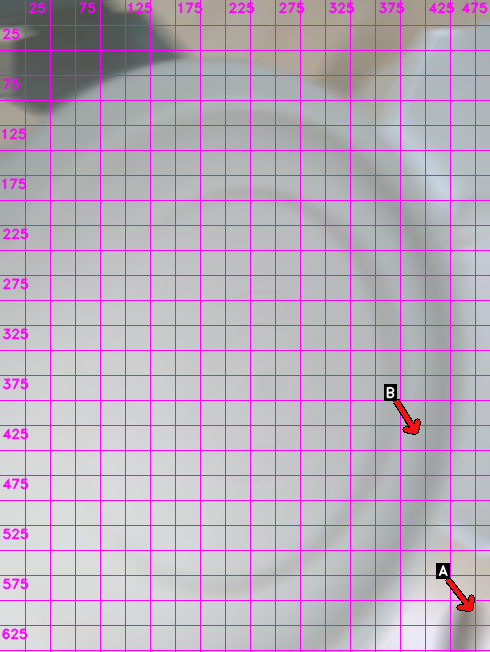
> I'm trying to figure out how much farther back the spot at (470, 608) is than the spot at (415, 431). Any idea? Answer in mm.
Approximately 237 millimetres
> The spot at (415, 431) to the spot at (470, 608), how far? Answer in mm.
Approximately 330 millimetres
